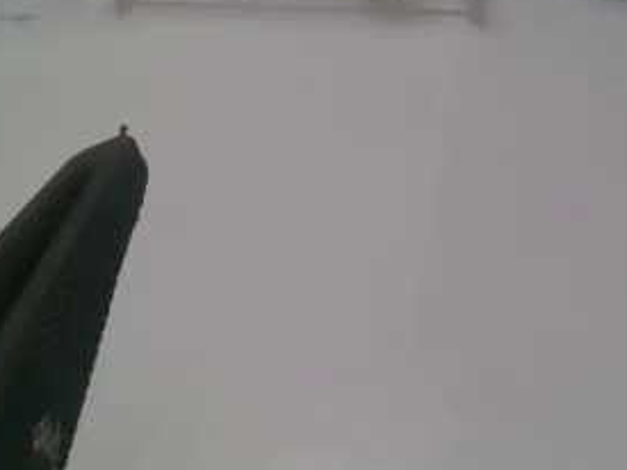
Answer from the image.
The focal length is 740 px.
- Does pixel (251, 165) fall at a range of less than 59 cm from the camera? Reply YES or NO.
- YES.
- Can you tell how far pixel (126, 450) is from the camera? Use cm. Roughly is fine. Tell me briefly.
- Along the camera's viewing axis, pixel (126, 450) is 27 cm out.
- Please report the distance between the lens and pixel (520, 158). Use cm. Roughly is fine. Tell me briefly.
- The camera sees pixel (520, 158) at a depth of 37 cm.
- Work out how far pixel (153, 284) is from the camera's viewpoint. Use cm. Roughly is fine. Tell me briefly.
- From where the picture was taken, pixel (153, 284) is about 32 cm away.
